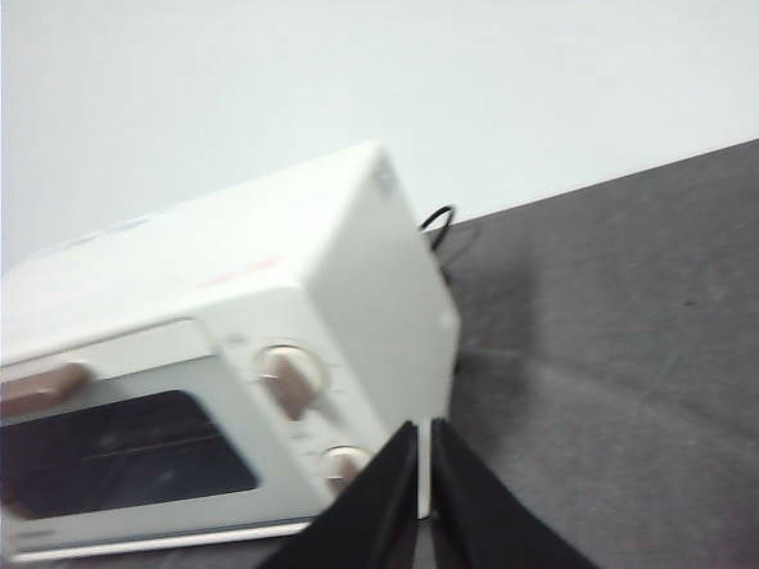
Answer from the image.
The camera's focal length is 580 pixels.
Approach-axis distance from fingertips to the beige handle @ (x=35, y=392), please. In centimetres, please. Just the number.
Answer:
16.0
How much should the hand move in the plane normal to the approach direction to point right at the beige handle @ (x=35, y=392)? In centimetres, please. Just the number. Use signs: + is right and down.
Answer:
-20.1, 8.2
